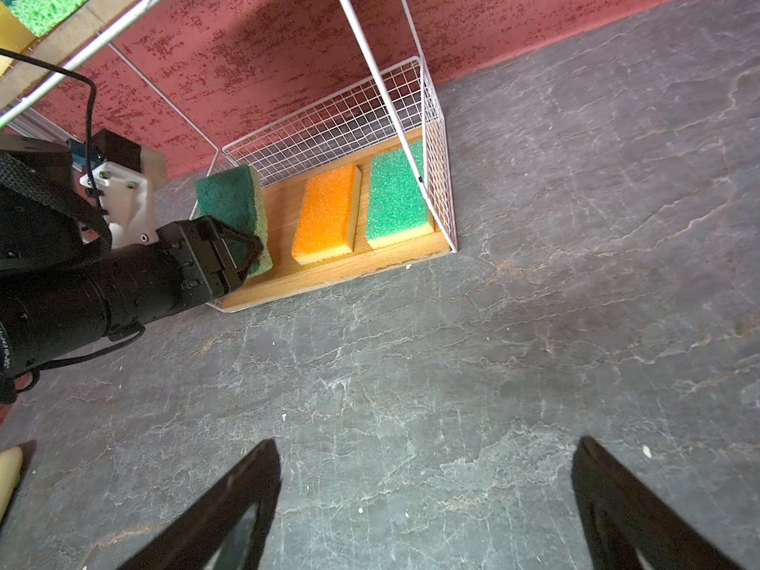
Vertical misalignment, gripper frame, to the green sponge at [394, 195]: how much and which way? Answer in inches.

0.3 inches up

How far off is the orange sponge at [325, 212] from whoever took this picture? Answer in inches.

roughly 14.5 inches

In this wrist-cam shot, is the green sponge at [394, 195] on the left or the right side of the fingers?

left

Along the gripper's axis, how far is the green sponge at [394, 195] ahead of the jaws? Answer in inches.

roughly 10.9 inches

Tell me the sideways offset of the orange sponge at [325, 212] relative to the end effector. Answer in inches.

4.2 inches left

